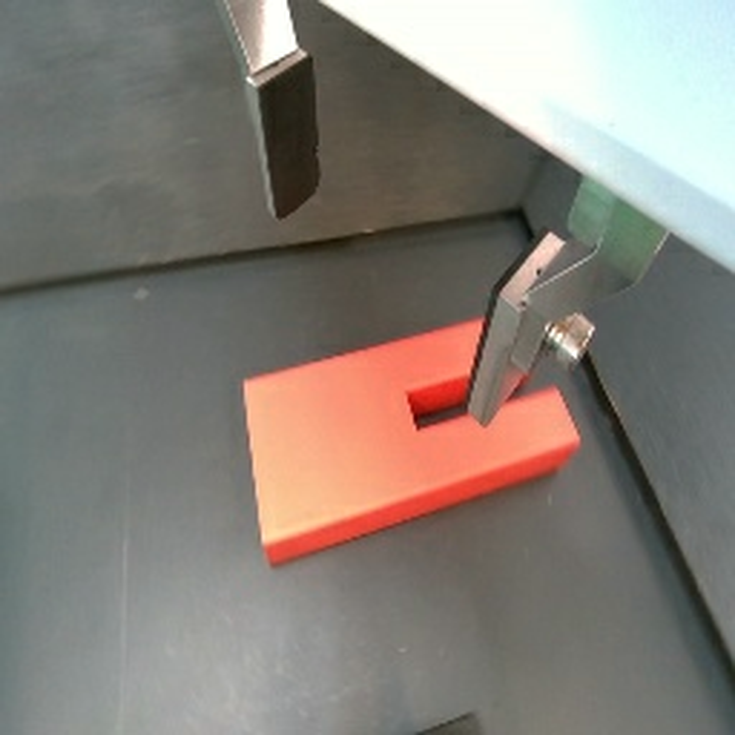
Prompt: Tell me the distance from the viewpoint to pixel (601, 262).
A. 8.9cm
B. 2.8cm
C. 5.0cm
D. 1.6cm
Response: A

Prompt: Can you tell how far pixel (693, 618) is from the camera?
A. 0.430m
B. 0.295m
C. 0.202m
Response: C

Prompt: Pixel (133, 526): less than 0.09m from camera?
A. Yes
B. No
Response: B

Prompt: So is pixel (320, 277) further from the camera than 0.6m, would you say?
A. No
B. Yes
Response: A

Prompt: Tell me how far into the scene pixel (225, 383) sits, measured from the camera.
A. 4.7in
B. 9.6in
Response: B

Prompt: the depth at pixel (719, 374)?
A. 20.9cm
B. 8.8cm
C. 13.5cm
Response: A

